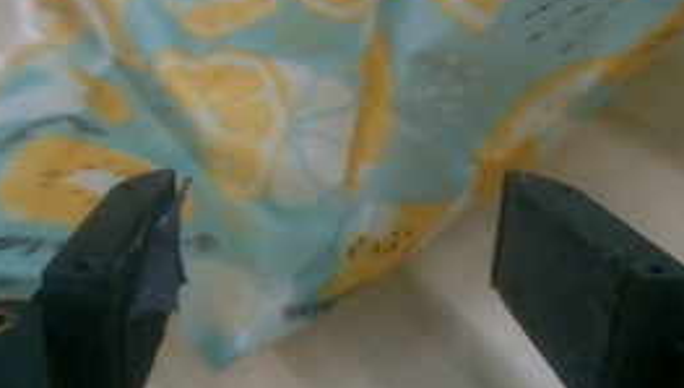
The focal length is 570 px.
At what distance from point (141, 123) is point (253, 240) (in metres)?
0.06

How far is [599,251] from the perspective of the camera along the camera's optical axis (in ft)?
0.25

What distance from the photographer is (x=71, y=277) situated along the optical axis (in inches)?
2.46

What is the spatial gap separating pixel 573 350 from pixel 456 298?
62mm

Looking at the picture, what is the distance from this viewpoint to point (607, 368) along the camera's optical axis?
0.07m

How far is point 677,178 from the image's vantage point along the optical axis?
150 millimetres

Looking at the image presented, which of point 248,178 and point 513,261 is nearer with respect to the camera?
point 513,261

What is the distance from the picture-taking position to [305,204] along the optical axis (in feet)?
0.51

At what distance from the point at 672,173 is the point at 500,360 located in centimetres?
6.5

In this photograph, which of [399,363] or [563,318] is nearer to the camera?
[563,318]

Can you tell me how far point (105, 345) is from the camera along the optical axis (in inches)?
2.53

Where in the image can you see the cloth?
(282, 118)

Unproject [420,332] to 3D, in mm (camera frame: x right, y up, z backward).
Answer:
(18, -33, -141)

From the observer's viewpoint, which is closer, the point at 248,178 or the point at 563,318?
the point at 563,318

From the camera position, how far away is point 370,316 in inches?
5.68

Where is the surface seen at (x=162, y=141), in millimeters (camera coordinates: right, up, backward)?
(-57, 16, -174)

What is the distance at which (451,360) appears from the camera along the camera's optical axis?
137 millimetres
